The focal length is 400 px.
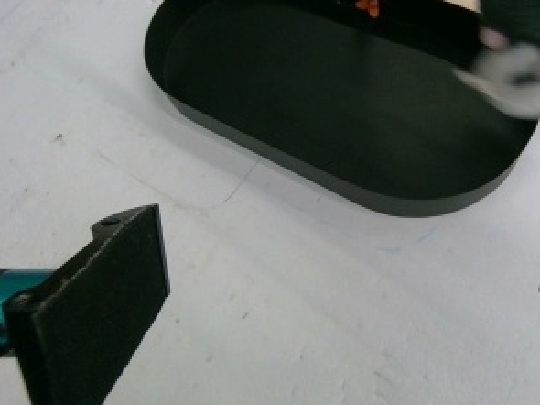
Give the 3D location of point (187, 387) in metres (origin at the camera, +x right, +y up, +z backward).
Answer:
(-0.047, -0.108, -0.237)

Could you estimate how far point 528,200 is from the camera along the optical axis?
231mm

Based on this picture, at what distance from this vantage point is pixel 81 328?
0.067 meters

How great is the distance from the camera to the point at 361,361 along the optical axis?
217mm

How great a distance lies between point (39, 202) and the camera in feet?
1.057

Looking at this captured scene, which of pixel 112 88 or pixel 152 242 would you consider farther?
pixel 112 88

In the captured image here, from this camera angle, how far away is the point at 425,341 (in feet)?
0.695

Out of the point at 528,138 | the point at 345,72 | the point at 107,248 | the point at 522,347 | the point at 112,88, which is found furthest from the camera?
the point at 112,88

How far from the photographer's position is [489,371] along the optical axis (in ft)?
0.648

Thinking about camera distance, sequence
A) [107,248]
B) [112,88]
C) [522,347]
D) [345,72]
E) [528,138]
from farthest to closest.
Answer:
[112,88]
[345,72]
[528,138]
[522,347]
[107,248]

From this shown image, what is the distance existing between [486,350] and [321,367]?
9.0 centimetres

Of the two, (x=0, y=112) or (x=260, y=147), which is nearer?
(x=260, y=147)

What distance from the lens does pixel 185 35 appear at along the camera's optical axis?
1.163ft

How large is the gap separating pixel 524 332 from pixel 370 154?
141 millimetres

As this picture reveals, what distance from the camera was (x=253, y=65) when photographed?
32.4cm

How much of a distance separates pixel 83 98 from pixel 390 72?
10.12 inches

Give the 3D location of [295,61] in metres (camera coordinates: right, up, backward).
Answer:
(0.021, 0.112, -0.315)

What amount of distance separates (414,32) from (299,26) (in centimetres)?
9.3

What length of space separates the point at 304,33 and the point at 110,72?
172mm

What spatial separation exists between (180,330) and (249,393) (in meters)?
0.058

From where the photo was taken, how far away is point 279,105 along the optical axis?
0.303 m

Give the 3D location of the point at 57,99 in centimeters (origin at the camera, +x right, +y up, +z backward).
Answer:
(-18.2, 8.9, -36.3)

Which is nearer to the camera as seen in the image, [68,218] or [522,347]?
[522,347]
